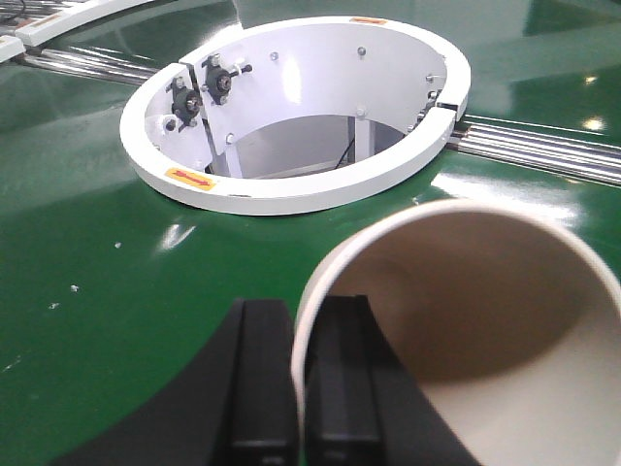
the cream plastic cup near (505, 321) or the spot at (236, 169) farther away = The spot at (236, 169).
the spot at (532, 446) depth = 12.6 cm.
